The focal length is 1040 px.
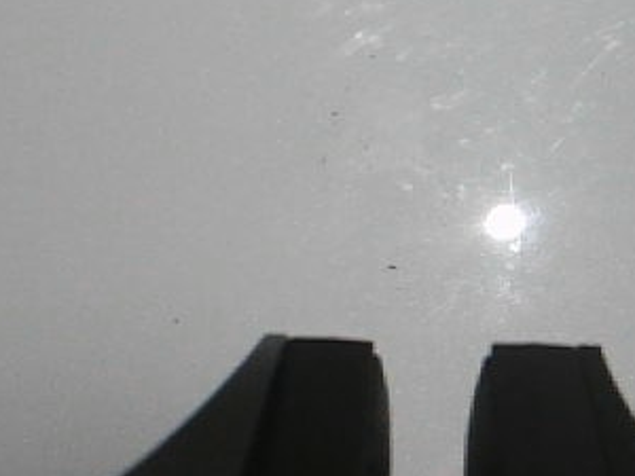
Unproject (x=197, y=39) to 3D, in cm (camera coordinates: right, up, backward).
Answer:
(-4.7, 7.9, -41.8)

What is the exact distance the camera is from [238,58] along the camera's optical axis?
40.7 cm

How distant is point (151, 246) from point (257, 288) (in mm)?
45

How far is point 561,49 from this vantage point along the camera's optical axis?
1.216 feet

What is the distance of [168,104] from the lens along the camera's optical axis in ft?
1.32

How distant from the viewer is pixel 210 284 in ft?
1.17

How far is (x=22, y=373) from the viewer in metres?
0.36

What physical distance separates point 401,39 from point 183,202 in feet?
0.34

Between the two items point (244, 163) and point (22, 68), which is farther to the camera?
point (22, 68)

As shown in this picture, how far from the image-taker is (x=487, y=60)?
37.6 cm

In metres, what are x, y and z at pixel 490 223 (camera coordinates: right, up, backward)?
(0.057, 0.005, -0.341)

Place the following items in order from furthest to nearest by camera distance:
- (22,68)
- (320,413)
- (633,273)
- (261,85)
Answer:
(22,68) > (261,85) > (633,273) > (320,413)

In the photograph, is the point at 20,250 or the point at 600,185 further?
the point at 20,250

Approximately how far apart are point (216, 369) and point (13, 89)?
160mm

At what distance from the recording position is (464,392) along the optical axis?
1.030 ft

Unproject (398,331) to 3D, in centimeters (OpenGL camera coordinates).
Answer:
(2.6, -2.9, -32.9)

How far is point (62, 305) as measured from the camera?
0.37 metres

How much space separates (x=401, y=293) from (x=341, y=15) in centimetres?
12.8

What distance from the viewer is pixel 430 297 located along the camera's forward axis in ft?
1.09

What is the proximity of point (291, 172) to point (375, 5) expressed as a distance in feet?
0.27

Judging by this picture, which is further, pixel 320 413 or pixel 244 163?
pixel 244 163

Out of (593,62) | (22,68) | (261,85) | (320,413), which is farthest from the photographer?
(22,68)

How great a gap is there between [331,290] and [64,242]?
0.10m
